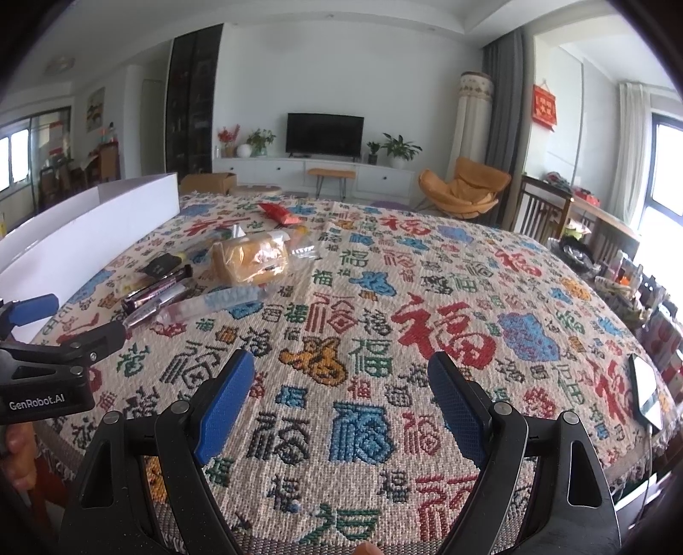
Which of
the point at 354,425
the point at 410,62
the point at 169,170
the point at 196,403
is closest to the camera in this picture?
the point at 196,403

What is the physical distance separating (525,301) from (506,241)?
32.4 cm

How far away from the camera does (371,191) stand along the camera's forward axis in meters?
2.75

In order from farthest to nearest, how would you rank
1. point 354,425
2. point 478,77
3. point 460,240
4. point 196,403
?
point 478,77
point 460,240
point 354,425
point 196,403

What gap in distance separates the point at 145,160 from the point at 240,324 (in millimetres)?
4524

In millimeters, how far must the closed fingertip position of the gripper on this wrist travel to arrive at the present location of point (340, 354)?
106

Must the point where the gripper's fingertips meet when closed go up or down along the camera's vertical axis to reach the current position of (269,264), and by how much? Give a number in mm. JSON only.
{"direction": "up", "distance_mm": 55}

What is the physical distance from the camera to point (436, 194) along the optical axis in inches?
73.43

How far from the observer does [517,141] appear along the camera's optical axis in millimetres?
1816

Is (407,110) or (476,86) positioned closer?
(476,86)

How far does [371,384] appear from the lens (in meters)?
0.20

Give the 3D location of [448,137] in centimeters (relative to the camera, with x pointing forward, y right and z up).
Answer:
(250.9, 126.1, 167.1)

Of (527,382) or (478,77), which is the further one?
(478,77)

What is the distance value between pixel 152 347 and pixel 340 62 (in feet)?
10.63

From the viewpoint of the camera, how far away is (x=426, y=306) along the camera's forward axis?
1.018 ft

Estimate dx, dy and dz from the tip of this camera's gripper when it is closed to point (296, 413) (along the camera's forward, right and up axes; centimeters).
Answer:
(4.5, -3.2, -5.9)

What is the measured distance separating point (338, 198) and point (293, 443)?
2805mm

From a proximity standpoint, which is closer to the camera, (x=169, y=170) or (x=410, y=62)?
(x=410, y=62)

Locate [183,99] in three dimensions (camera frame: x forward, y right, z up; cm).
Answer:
(231.8, -197.1, 233.2)

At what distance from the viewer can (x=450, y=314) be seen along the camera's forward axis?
0.30m

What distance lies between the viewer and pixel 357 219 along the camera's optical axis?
1.866 ft

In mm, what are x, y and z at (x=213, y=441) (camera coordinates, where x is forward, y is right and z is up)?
(63, -38, -48)

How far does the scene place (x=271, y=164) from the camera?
2.72 m

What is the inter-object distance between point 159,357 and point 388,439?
0.683ft

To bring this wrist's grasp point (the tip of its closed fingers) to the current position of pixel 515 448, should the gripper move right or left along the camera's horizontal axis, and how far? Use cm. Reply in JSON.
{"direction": "right", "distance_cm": 4.7}

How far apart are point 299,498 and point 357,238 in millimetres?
412

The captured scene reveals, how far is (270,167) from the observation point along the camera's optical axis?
273.2 cm
